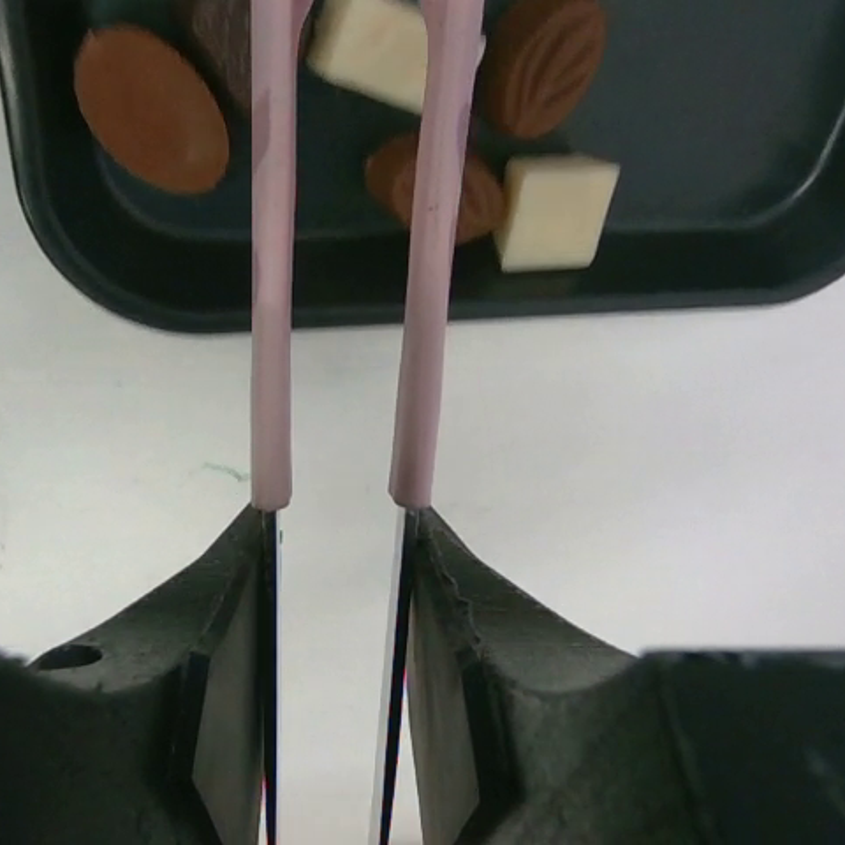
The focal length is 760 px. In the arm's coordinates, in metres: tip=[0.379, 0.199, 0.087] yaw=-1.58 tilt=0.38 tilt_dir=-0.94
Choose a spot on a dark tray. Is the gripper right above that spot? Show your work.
Dark tray: at (771, 110)
Spot straight below the gripper: (252, 318)
Offset right in the picture ≈ 0.153 m
Offset up in the picture ≈ 0.044 m
Picture right, in the arm's axes = (cos(yaw), sin(yaw)) = (cos(-1.58), sin(-1.58)) = (-0.009, -1.000)
Picture up, in the arm's axes = (-sin(yaw), cos(yaw)) = (1.000, -0.009)
Move = offset right * picture right + offset up * picture up = 0.153 * (-0.009, -1.000) + 0.044 * (1.000, -0.009) = (0.043, -0.153) m
New position = tip + move = (0.379, 0.199) + (0.043, -0.153) = (0.422, 0.046) m
Distance to move = sqrt(0.043^2 + (-0.153)^2) = 0.159 m
Lined up (within 0.02 m)? 0.159 >= 0.02, so no
